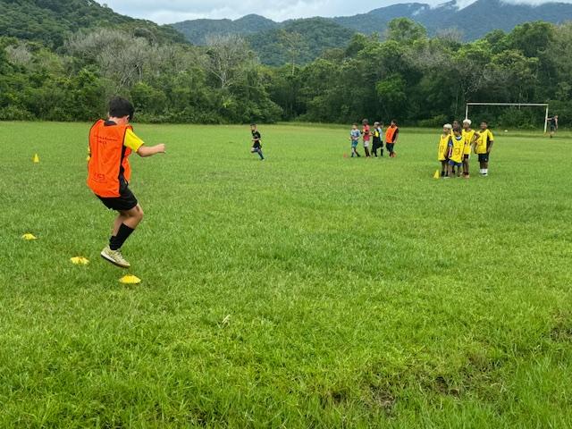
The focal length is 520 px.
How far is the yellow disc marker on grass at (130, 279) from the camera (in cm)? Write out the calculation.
Opposite edges: (119, 280), (141, 280)
Physical size ≈ 23.0 cm
Apparent size = 141 - 119 = 22 px
Distance from the camera = focal length · physical size / apparent size = 520 · 23.0 / 22 = 543.6 cm
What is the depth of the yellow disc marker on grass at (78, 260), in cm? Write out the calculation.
Opposite edges: (70, 259), (89, 261)
Physical size ≈ 22.4 cm
Apparent size = √((89 - 70)² + (261 - 259)²) = 19 px
Distance from the camera = focal length · physical size / apparent size = 520 · 22.4 / 19 = 613.1 cm
